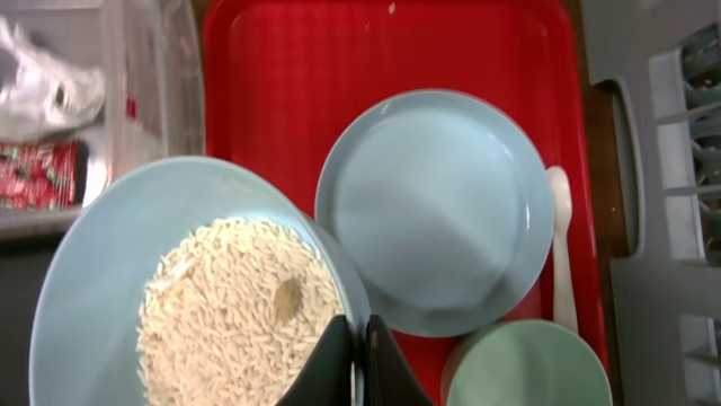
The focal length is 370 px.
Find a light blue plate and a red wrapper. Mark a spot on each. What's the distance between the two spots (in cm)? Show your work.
Light blue plate: at (434, 203), depth ≈ 29.4 cm
Red wrapper: at (38, 170), depth ≈ 25.2 cm
Gap across the image ≈ 28.4 cm
Depth gap = 29.4 - 25.2 = 4.2 cm
Straight-line distance = √(gap across the image² + depth gap²) = √(28.4² + 4.2²) = 28.7 cm
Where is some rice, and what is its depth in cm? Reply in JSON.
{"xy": [223, 356], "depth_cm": 12.6}
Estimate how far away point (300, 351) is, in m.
0.122
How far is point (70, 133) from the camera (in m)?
0.264
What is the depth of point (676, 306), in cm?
25.9
